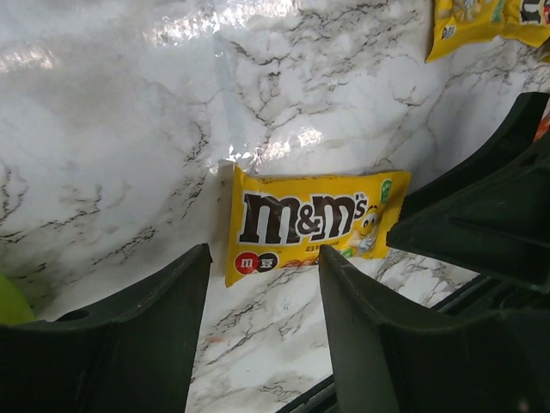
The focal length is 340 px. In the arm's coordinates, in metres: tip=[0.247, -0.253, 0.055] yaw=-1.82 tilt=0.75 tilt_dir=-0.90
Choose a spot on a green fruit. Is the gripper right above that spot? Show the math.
Green fruit: at (15, 311)
Where the gripper would land: (239, 234)
Error right in the image ≈ -0.094 m
Error up in the image ≈ -0.009 m
Image right, in the arm's axes = (cos(yaw), sin(yaw)) = (cos(-1.82), sin(-1.82)) = (-0.247, -0.969)
Image up, in the arm's axes = (-sin(yaw), cos(yaw)) = (0.969, -0.247)
Move = error right × image right + error up × image up = -0.094 × (-0.247, -0.969) + (-0.009) × (0.969, -0.247) = (0.014, 0.093) m
New position = tip + move = (0.247, -0.253) + (0.014, 0.093) = (0.261, -0.160) m
Distance to move = √(0.014² + 0.093²) = 0.094 m
Lined up (within 0.02 m)? 0.094 ≥ 0.02, so no
